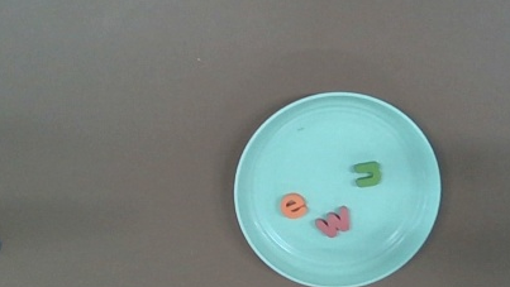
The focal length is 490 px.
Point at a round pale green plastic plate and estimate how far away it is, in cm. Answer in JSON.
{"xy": [305, 151], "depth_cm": 48.1}
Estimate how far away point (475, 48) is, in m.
0.46
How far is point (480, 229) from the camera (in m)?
0.51
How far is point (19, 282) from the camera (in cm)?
52.5
